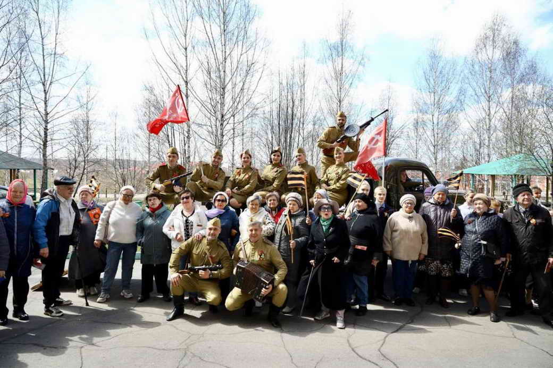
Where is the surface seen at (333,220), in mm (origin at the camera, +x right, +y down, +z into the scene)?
(797, 513, 5020)

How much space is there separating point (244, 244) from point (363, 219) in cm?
178

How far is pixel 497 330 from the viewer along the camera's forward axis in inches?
186

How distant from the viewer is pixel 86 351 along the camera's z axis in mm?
3910

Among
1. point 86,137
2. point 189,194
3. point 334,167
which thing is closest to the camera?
point 189,194

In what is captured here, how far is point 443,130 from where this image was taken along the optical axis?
25.1 metres

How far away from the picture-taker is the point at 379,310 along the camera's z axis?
550cm

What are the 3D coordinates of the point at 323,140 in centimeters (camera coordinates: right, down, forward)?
(107, -99, 814)

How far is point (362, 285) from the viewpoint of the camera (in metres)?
5.26

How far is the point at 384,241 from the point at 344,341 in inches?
75.8

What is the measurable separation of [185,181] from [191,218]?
7.62 feet

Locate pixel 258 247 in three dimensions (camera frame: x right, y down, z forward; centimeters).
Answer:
(-25, 88, 495)

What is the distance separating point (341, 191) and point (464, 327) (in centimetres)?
306

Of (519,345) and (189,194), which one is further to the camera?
(189,194)

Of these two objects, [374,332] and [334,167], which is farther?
[334,167]

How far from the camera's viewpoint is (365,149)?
24.3ft

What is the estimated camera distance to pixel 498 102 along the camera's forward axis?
23172mm

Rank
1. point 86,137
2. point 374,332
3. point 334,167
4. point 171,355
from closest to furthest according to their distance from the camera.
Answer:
point 171,355
point 374,332
point 334,167
point 86,137

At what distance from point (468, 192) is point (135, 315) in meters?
5.77

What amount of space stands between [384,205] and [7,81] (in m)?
9.95

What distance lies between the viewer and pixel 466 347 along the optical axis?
164 inches

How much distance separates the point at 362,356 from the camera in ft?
12.8

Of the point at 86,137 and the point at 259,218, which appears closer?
the point at 259,218
